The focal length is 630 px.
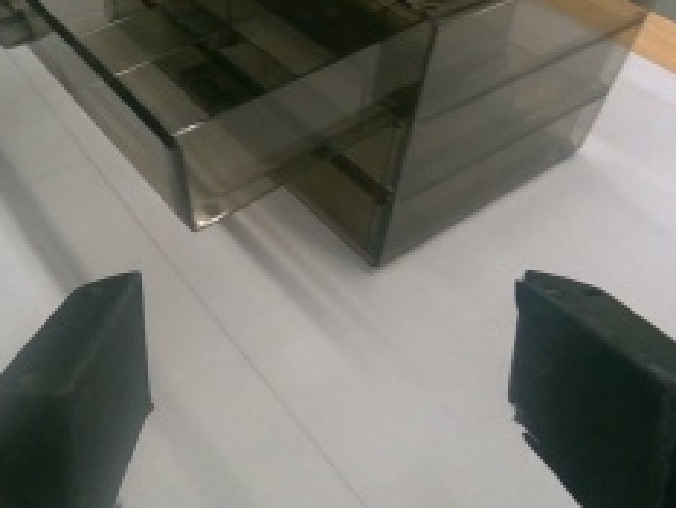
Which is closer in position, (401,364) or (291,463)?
(291,463)

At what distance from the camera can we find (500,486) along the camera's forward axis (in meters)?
0.20

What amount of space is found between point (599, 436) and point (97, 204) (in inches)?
9.00

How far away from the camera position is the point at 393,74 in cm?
19.0

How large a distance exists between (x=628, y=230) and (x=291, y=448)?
0.18 meters

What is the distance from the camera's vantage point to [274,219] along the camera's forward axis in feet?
0.87

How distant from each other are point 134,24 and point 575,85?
21.5cm

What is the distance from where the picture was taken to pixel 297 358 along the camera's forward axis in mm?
221

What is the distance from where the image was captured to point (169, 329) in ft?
0.73

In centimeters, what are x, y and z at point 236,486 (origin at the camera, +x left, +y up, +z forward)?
(3.1, -7.1, 18.7)

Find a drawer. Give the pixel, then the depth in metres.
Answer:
(140, 71), 0.325 metres

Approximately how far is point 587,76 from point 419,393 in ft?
0.48

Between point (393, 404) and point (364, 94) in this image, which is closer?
point (364, 94)

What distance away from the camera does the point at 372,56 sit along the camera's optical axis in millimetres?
181

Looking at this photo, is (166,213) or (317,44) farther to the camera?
(166,213)

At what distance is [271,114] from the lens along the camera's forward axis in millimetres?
164

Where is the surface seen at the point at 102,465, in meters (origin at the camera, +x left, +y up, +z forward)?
(0.030, -0.027, 0.077)

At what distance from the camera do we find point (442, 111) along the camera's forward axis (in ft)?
0.68
